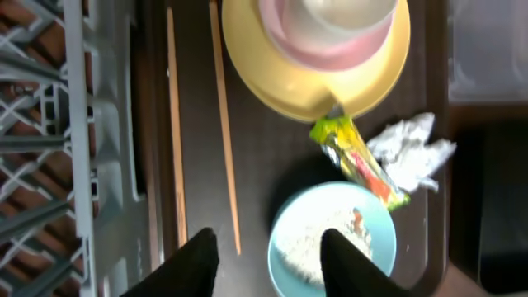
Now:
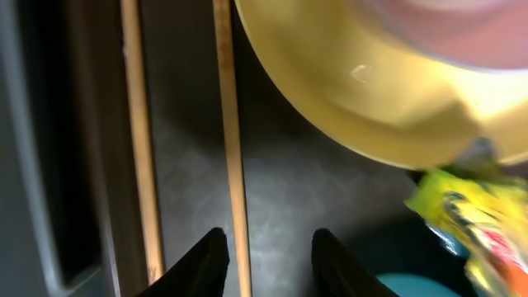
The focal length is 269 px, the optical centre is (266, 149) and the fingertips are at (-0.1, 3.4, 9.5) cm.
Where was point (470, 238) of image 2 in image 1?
[343, 156]
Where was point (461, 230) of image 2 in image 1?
[338, 152]
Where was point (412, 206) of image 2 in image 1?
[314, 138]
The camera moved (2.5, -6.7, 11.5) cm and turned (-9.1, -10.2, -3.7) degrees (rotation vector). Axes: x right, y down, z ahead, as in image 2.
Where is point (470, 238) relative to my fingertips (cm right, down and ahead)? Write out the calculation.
Match in image 1: (343, 156)
Lens distortion: small
With the camera's turn undone = (343, 156) rotated by (9.1, 10.2, 3.7) degrees = (400, 119)
Shift in y = 119 - 238 = -119 px
Pixels from centre = 119 - 149 = -30 px
Depth = (focal length * move down - pixels from centre * move ahead) / shift = (269 * (-6.7) - (-30) * 11.5) / (-119) = (-1802.3 - (-345)) / (-119) = -1457.3 / (-119) = 12.2 cm
Right of the camera ≈ 9.4 cm
Down from the camera ≈ 4.2 cm
From the fingertips = (right, down, depth) - fingertips = (9.4, 4.2, 12.2) - (-0.1, 3.4, 9.5) = (9.5, 0.8, 2.7) cm
Between the fingers? no
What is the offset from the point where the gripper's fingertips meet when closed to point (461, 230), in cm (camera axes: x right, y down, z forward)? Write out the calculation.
Match in image 1: (338, 152)
Lens distortion: small
With the camera's turn undone = (338, 152) rotated by (9.1, 10.2, 3.7) degrees = (395, 114)
Shift in y = 114 - 230 = -116 px
Pixels from centre = 114 - 149 = -35 px
Depth = (focal length * move down - pixels from centre * move ahead) / shift = (269 * (-6.7) - (-35) * 11.5) / (-116) = (-1802.3 - (-402.5)) / (-116) = -1399.8 / (-116) = 12.1 cm
Right of the camera = (x - centre x) * depth / focal length = (461 - 266) * 12.1 / 269 = 8.8 cm
Down from the camera = (y - centre y) * depth / focal length = (230 - 149) * 12.1 / 269 = 3.6 cm
From the fingertips = (right, down, depth) - fingertips = (8.8, 3.6, 12.1) - (-0.1, 3.4, 9.5) = (8.9, 0.2, 2.6) cm
Between the fingers? no
